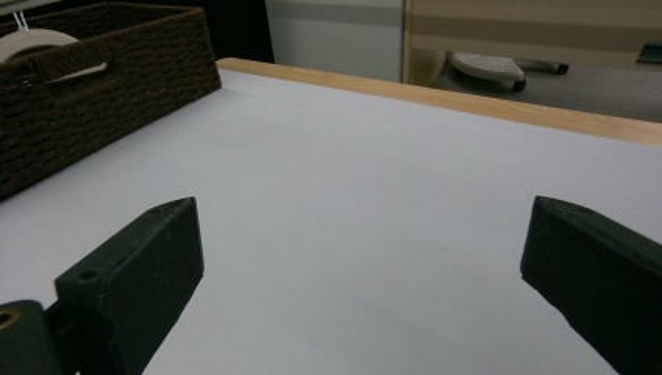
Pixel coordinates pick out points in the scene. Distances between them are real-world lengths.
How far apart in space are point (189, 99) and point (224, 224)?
0.942 feet

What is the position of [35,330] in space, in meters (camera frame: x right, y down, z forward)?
(-0.045, 0.022, 0.052)

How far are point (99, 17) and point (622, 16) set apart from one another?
1404mm

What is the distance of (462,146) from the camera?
1.194 feet

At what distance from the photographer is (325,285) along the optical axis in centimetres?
24.8

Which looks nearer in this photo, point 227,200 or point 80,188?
point 227,200

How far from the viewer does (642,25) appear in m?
1.031

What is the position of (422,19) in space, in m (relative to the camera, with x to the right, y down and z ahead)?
(0.375, -0.683, 1.378)

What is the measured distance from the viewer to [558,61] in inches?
47.46

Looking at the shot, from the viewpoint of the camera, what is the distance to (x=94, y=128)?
0.412 metres

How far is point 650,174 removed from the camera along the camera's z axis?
11.90 inches

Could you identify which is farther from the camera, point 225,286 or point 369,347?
point 225,286

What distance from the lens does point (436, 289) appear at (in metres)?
0.236

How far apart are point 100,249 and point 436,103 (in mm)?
478

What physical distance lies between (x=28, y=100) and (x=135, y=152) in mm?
110

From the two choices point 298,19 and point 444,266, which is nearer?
point 444,266

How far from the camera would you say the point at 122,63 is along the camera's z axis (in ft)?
1.368

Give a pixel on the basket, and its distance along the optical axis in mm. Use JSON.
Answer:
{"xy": [100, 86], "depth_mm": 406}
